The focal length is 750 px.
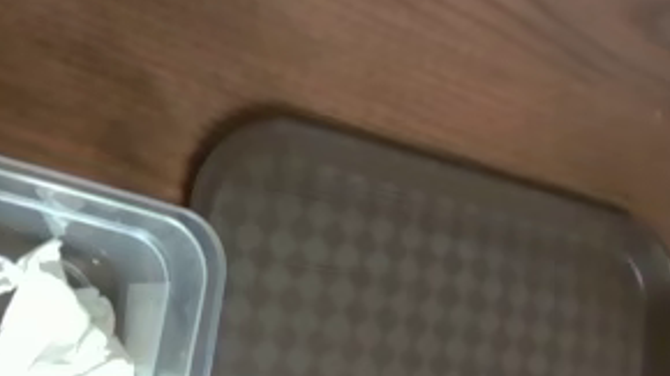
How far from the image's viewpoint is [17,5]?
31.8 cm

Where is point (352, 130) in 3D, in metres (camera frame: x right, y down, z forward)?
(0.007, -0.029, 0.394)

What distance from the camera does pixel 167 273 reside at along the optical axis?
254 millimetres

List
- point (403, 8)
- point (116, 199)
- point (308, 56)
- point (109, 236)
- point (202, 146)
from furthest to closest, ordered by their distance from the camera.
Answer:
1. point (403, 8)
2. point (308, 56)
3. point (202, 146)
4. point (109, 236)
5. point (116, 199)

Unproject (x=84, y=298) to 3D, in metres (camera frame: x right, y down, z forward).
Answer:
(-0.097, 0.043, 0.277)

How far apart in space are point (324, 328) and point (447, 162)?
0.374ft

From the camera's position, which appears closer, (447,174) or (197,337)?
(197,337)

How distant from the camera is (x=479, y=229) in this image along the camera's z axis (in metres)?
0.42

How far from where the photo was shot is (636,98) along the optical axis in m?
0.50

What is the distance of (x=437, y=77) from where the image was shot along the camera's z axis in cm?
42.6

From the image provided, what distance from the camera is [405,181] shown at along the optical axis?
1.313ft

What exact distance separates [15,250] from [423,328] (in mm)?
208

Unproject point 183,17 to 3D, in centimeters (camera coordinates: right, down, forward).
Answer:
(-7.3, -8.2, 35.7)

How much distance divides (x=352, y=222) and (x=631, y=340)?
0.630 feet

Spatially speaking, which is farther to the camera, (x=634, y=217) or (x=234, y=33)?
(x=634, y=217)

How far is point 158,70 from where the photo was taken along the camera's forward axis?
13.64 inches

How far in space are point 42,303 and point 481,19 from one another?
0.960 feet

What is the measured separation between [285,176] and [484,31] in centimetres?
15.5

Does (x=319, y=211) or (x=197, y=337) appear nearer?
(x=197, y=337)

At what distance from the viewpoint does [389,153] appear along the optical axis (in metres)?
0.40

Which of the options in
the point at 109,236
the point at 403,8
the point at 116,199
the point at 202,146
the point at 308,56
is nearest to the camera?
the point at 116,199

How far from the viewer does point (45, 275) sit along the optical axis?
0.28 metres

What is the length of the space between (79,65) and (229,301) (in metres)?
0.13
